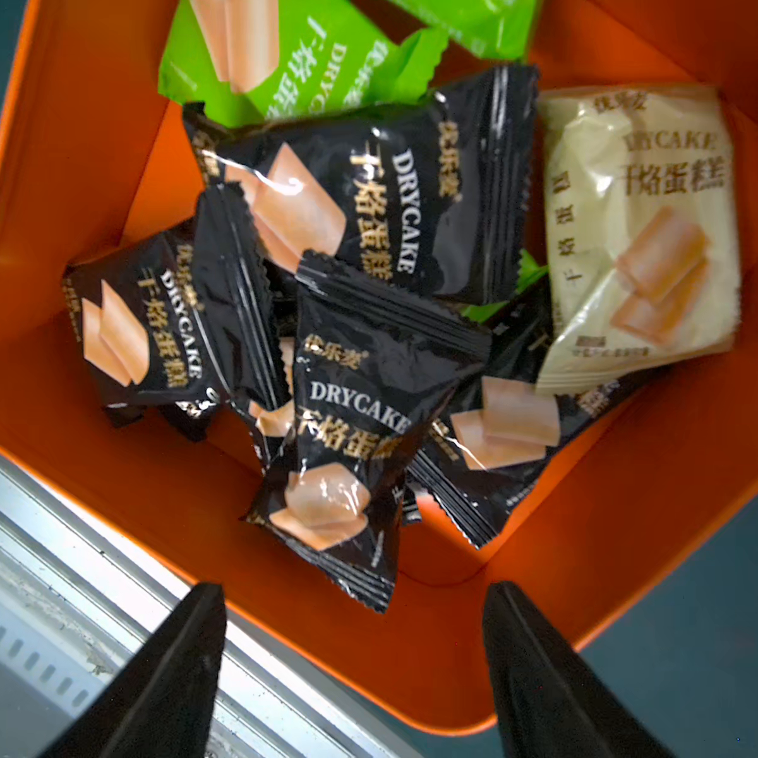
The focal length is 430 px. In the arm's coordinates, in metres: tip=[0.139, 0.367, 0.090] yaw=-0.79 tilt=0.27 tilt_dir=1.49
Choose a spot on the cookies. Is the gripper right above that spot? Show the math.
Cookies: at (381, 407)
Spot straight below the gripper: (355, 529)
Offset right in the image ≈ 0.007 m
Offset up in the image ≈ 0.037 m
Image right, in the arm's axes = (cos(yaw), sin(yaw)) = (cos(-0.79), sin(-0.79)) = (0.704, -0.710)
Image up, in the arm's axes = (-sin(yaw), cos(yaw)) = (0.710, 0.704)
Move = offset right * image right + offset up * image up = 0.007 * (0.704, -0.710) + 0.037 * (0.710, 0.704) = (0.031, 0.021) m
Target = tip + move = (0.139, 0.367) + (0.031, 0.021) = (0.170, 0.388) m
Distance to move = sqrt(0.031^2 + 0.021^2) = 0.037 m
Lined up (within 0.02 m)? 0.037 >= 0.02, so no
